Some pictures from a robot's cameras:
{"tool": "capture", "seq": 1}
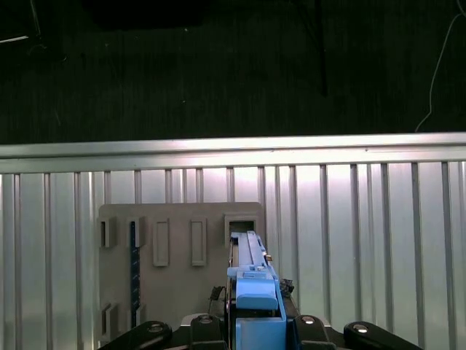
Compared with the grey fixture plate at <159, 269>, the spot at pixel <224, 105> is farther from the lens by 84.0 cm.
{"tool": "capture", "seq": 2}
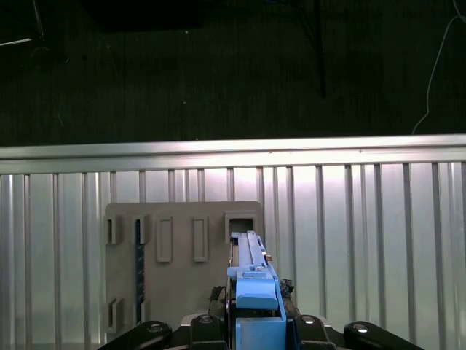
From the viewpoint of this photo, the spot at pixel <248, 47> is 122.0 cm away.
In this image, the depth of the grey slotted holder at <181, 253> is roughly 37.5 cm.
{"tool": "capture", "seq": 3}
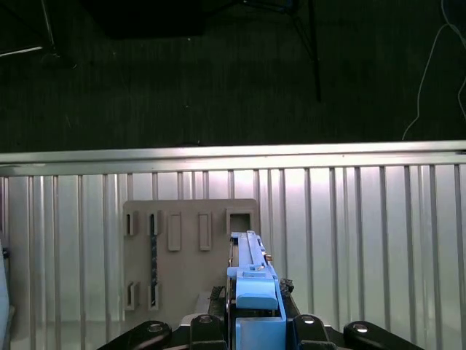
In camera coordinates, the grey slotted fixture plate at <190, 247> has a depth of 43.8 cm.
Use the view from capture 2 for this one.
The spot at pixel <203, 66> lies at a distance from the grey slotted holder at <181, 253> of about 101.7 cm.
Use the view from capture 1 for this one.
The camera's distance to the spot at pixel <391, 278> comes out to 36.5 cm.
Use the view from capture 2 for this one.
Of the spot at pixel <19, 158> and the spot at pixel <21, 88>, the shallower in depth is the spot at pixel <19, 158>.
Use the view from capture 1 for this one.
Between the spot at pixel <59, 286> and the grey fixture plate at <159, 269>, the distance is 13.4 cm.
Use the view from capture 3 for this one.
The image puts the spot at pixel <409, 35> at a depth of 130.8 cm.
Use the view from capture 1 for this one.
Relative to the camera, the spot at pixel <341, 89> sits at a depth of 120.6 cm.
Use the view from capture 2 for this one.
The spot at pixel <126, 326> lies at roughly 37.0 cm from the camera.
